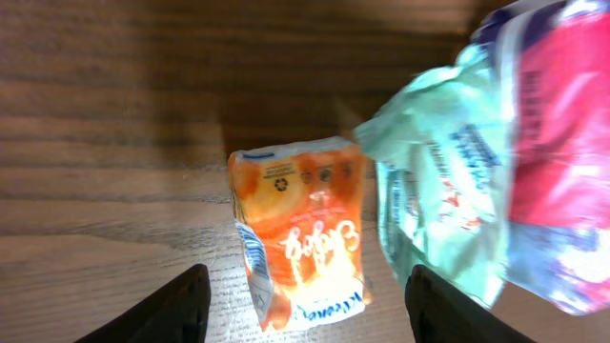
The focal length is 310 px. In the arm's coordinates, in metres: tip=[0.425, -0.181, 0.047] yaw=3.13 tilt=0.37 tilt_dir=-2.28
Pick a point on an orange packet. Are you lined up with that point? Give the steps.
Orange packet: pixel (297, 180)
Going straight down, the gripper lands at: (292, 254)
Error right in the picture ≈ 0.002 m
Error up in the picture ≈ 0.027 m
Picture right, in the arm's axes = (cos(yaw), sin(yaw)) = (cos(3.13), sin(3.13)) = (-1.000, 0.012)
Picture up, in the arm's axes = (-sin(yaw), cos(yaw)) = (-0.012, -1.000)
Move = error right × picture right + error up × picture up = 0.002 × (-1.000, 0.012) + 0.027 × (-0.012, -1.000) = (-0.002, -0.027) m
Goal = tip + move = (0.425, -0.181) + (-0.002, -0.027) = (0.423, -0.208) m
Distance to move = √((-0.002)² + (-0.027)²) = 0.027 m
Lined up (within 0.02 m)? 0.027 ≥ 0.02, so no
